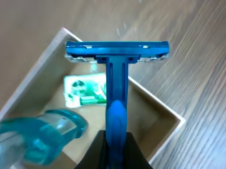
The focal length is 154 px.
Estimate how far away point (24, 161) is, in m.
0.160
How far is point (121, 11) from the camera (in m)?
0.292
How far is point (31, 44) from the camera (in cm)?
31.2
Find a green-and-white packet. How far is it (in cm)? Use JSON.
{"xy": [84, 90], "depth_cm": 26.2}
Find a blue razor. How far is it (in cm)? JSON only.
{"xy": [117, 51], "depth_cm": 7.7}
